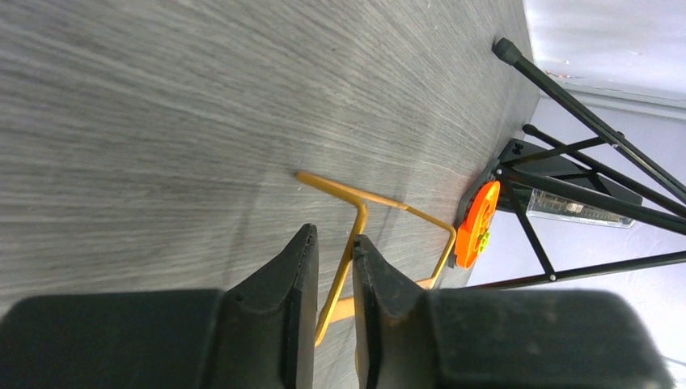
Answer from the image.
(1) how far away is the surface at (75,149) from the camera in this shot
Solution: I'd estimate 0.097 metres.
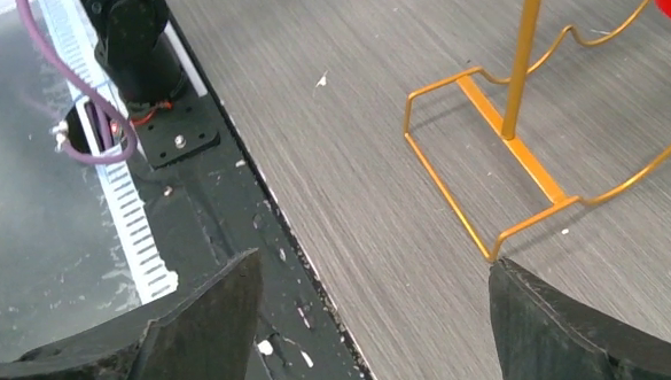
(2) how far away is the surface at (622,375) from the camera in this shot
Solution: I'd estimate 0.064 metres.
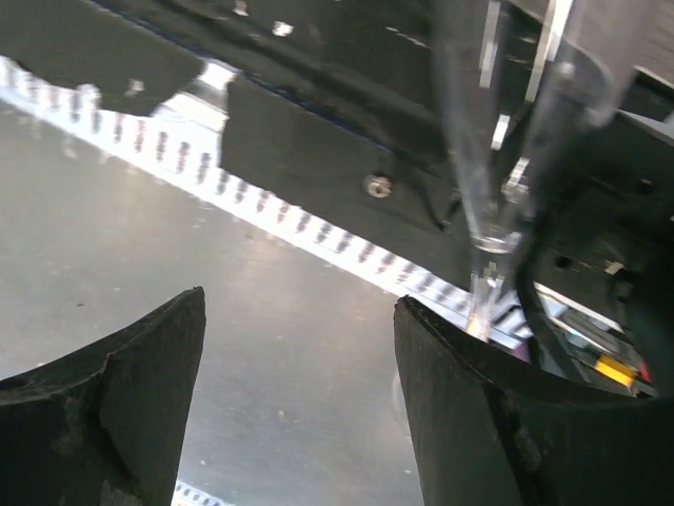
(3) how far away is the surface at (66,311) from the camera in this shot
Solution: I'd estimate 0.304 metres.
